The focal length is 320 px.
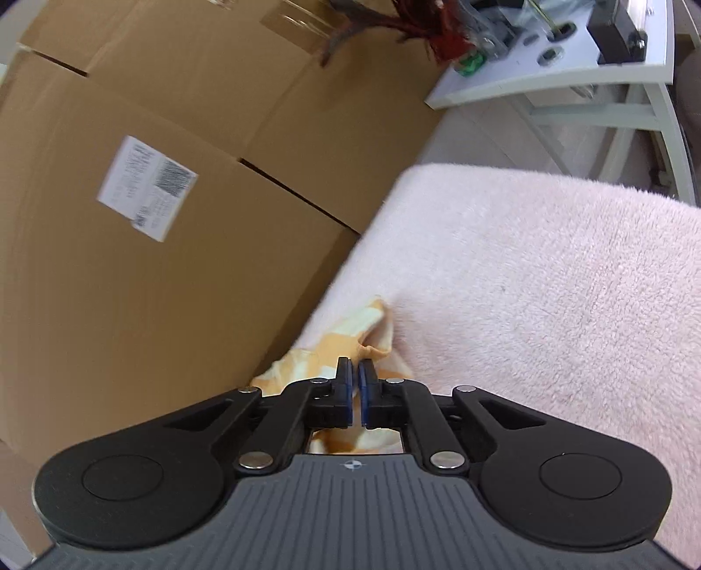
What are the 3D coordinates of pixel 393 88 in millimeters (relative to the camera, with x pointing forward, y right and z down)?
(317, 44, -215)

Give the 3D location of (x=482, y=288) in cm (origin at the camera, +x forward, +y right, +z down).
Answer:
(18.0, 7.5, 0.4)

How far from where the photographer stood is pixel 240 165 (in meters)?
0.29

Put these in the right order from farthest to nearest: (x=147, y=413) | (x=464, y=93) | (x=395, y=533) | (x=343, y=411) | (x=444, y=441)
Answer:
(x=147, y=413) > (x=464, y=93) > (x=343, y=411) > (x=444, y=441) > (x=395, y=533)

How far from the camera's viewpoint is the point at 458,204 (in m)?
0.23

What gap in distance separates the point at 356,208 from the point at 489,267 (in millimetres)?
202

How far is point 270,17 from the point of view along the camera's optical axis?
0.24 m

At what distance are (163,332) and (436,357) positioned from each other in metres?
0.30

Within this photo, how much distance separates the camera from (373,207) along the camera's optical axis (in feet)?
1.18

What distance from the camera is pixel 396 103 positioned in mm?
326

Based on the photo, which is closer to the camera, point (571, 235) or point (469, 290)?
point (571, 235)

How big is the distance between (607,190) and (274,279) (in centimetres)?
31.7

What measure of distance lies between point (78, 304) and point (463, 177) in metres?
0.41

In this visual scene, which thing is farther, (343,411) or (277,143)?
(277,143)

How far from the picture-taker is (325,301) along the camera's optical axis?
34.2 centimetres

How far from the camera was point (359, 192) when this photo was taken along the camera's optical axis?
348mm

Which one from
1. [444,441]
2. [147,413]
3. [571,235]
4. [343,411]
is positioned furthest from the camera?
[147,413]

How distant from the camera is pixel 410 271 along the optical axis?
0.24 meters

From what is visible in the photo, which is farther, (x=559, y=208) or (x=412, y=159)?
(x=412, y=159)

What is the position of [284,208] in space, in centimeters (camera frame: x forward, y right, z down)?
(32.4, -7.0, -7.6)

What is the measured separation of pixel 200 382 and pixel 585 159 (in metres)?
0.64

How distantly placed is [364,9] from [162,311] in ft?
1.24

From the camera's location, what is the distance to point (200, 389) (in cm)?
37.0
